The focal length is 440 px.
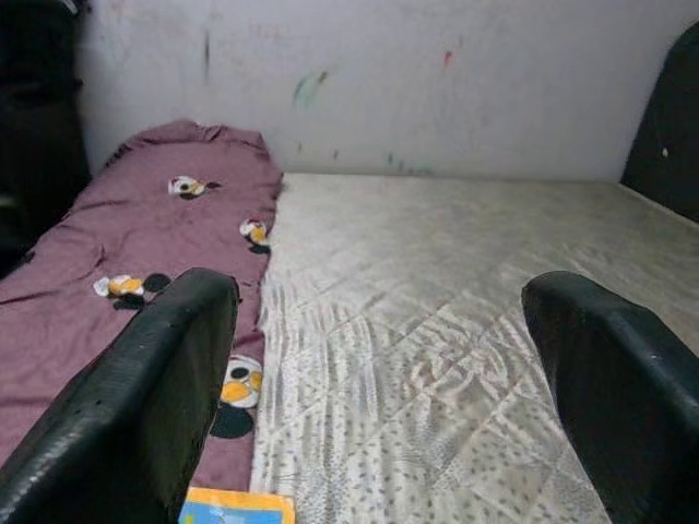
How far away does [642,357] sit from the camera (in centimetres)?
6.7

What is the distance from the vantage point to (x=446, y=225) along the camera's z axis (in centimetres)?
117.1

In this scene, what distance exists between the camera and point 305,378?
654 millimetres

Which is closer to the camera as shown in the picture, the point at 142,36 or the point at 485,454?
the point at 485,454

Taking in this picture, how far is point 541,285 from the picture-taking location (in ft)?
0.323

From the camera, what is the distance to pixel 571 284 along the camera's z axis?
9.1cm

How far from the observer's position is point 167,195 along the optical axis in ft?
3.671

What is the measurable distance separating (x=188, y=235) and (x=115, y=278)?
0.630 feet

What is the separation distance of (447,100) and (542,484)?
1.181 m

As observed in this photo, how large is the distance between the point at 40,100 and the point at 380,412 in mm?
1035

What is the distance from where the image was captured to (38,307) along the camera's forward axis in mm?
740

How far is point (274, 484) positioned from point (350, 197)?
902mm

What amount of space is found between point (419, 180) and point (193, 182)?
707mm

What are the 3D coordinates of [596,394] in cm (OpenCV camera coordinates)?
(4.3, 2.4, 7.7)

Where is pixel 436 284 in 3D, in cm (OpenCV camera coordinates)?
(17.5, 5.5, 90.5)

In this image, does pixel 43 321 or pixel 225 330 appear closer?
pixel 225 330

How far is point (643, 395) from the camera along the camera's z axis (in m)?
0.066

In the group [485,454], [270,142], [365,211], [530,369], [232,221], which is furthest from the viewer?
[270,142]

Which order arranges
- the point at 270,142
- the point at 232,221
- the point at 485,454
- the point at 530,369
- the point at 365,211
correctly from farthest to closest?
the point at 270,142
the point at 365,211
the point at 232,221
the point at 530,369
the point at 485,454

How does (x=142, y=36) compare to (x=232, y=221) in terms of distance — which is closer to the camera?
(x=232, y=221)

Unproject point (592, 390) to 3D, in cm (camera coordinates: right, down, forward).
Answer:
(4.3, 2.4, 7.9)

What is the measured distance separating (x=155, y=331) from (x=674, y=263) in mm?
1285

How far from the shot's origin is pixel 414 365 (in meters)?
0.693
